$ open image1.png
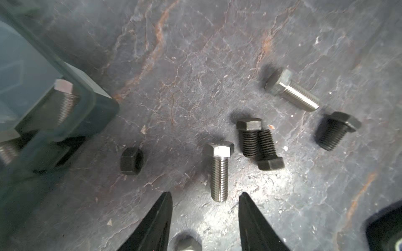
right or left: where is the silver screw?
right
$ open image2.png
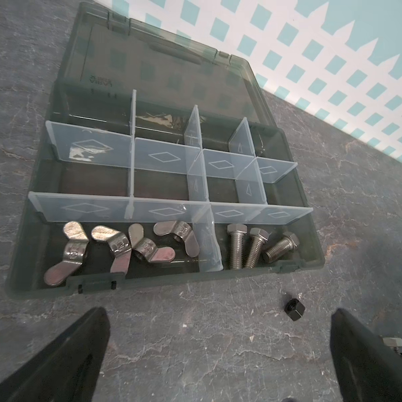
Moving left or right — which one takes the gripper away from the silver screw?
left
